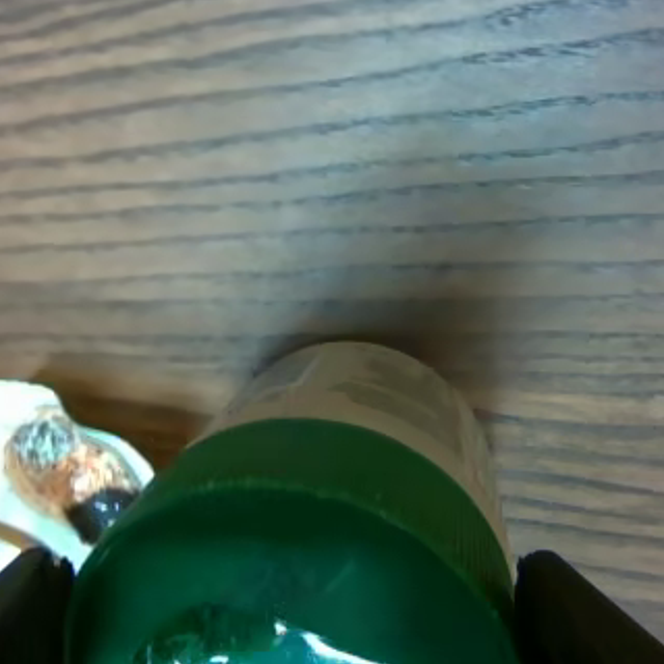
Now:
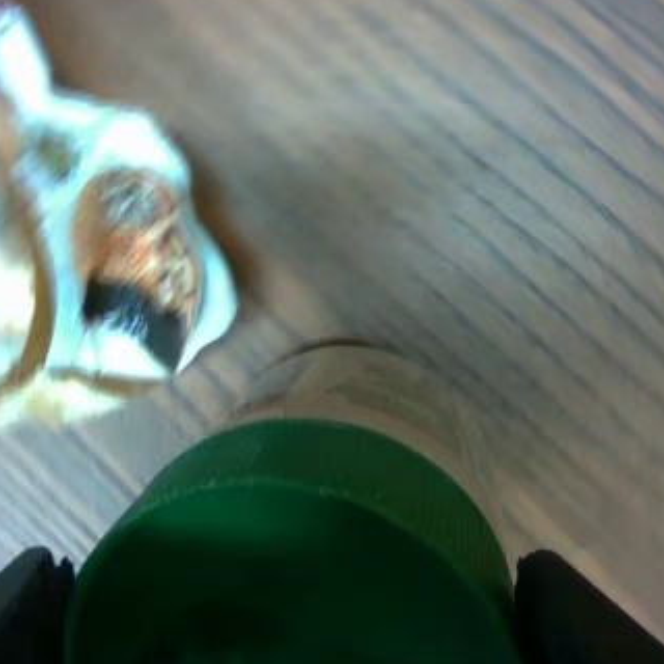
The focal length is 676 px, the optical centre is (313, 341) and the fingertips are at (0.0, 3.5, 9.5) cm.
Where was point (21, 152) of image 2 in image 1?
out of view
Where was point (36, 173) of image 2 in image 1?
out of view
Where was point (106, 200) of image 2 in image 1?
[29, 454]
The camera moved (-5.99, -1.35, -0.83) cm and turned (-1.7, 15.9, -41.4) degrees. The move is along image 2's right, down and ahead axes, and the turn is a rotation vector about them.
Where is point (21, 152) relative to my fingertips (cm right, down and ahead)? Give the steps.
Same point in image 1: out of view, so can't triangulate
Depth by eye ~ 13.2 cm
Right of the camera = (x - centre x) * depth / focal length = (21 - 313) * 13.2 / 676 = -5.7 cm
Down from the camera = (y - centre y) * depth / focal length = (152 - 341) * 13.2 / 676 = -3.7 cm
Offset = (right, down, depth) - fingertips = (-5.7, -3.7, 13.2) - (0.0, 3.5, 9.5) = (-5.7, -7.2, 3.7) cm
If I closed now, would that point be between the fingertips? no
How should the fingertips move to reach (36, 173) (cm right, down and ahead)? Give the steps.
Same point in image 1: out of view, so can't triangulate
Depth by eye ~ 13.3 cm
Right of the camera = (x - centre x) * depth / focal length = (36 - 313) * 13.3 / 676 = -5.4 cm
Down from the camera = (y - centre y) * depth / focal length = (173 - 341) * 13.3 / 676 = -3.3 cm
Offset = (right, down, depth) - fingertips = (-5.4, -3.3, 13.3) - (0.0, 3.5, 9.5) = (-5.4, -6.8, 3.8) cm
If I closed now, would that point be between the fingertips? no
